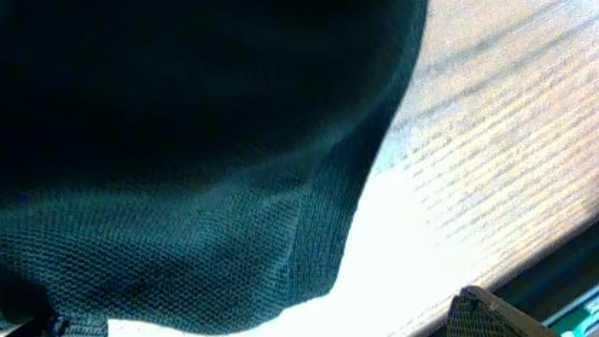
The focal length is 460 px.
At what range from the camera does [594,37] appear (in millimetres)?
120

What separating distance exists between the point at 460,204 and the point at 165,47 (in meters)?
0.10

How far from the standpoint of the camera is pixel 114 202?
7.5 centimetres

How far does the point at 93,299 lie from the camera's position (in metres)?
0.09

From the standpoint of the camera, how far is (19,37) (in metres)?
0.06

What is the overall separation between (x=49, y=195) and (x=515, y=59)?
0.10 metres

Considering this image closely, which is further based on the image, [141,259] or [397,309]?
[397,309]

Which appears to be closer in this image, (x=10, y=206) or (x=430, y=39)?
(x=10, y=206)

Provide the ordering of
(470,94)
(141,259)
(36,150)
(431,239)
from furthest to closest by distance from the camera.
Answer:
(431,239) → (470,94) → (141,259) → (36,150)

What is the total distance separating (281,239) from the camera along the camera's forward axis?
10.1cm

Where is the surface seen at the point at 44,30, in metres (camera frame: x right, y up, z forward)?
(-0.034, 0.019, 0.060)

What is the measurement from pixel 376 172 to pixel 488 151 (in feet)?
0.13

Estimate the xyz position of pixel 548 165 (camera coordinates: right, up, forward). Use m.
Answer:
(0.080, 0.001, 0.151)

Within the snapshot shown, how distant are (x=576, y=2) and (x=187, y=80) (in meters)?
0.09

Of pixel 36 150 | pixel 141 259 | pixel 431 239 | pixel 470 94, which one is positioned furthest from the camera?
pixel 431 239

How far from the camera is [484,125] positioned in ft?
0.40

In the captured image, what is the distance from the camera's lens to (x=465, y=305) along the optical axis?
0.09 m

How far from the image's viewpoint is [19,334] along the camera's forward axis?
7.0 cm

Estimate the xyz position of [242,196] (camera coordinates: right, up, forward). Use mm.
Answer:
(-11, -5, 87)

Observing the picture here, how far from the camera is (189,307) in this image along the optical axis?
97 millimetres

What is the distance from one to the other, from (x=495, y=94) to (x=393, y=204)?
37 mm

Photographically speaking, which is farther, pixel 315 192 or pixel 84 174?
pixel 315 192
